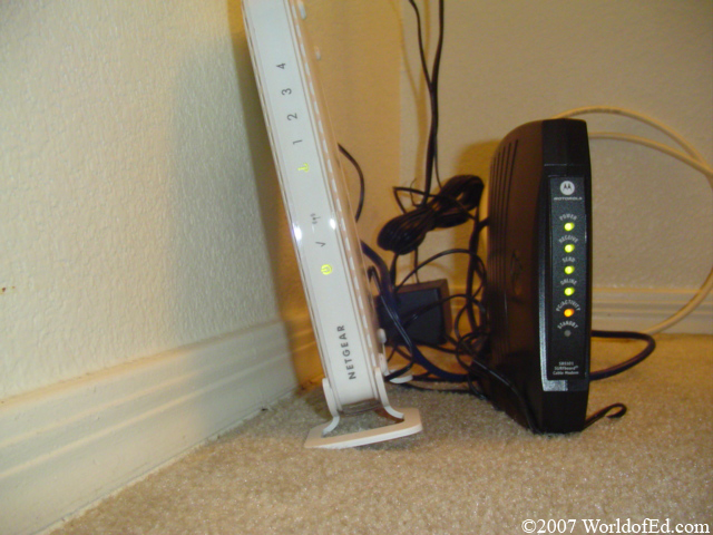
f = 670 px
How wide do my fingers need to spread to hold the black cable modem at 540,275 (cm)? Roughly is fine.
About 5 centimetres.

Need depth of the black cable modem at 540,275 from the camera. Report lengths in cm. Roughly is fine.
About 32 centimetres.

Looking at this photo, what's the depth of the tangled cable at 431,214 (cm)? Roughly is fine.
About 51 centimetres.

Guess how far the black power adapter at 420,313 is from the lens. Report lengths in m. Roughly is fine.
About 0.47 metres.

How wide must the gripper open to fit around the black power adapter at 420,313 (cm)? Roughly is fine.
About 5 centimetres.

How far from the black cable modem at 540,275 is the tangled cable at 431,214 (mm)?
About 201 millimetres.

